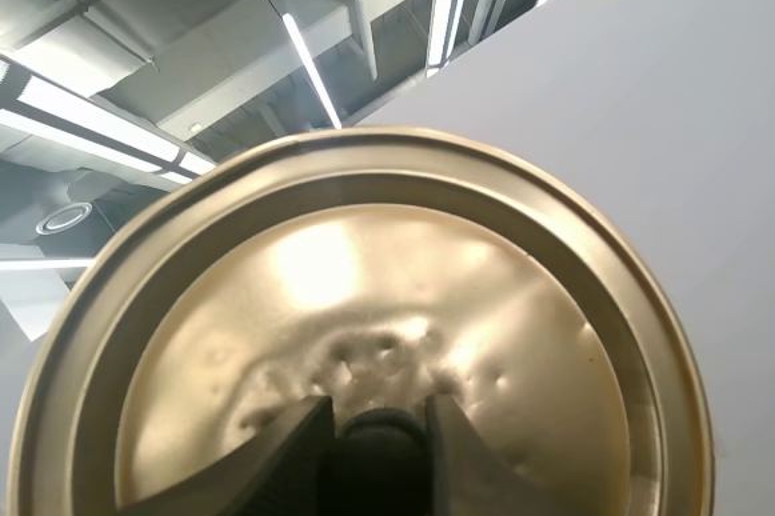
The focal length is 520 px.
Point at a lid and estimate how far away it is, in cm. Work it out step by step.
Position in the image: (371, 268)
Edges: (60, 320), (698, 377)
Size in pixels = √((698 − 60)² + (377 − 320)²) = 641 px
Actual size ≈ 17.0 cm
Distance = focal length × actual size ÷ size in pixels = 520 × 17.0 ÷ 641 = 13.8 cm
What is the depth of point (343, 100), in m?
3.692
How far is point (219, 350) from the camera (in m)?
0.142
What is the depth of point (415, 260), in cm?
14.9
